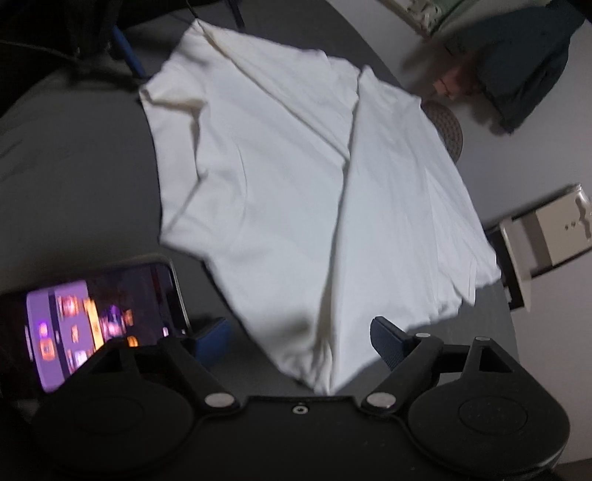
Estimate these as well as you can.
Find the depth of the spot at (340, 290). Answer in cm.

It's roughly 21.3 centimeters from the lens.

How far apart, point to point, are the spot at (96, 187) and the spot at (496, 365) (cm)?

Roughly 22.2 centimeters in a straight line.

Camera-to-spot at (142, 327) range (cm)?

Estimated at 12.8 centimeters.

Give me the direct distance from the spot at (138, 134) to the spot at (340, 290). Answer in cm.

About 20.0 centimeters apart.

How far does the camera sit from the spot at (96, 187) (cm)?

Estimated at 13.7 centimeters.

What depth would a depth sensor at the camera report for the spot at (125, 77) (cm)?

Roughly 17.1 centimeters from the viewpoint.

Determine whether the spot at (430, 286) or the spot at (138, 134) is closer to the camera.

The spot at (138, 134) is nearer the lens.

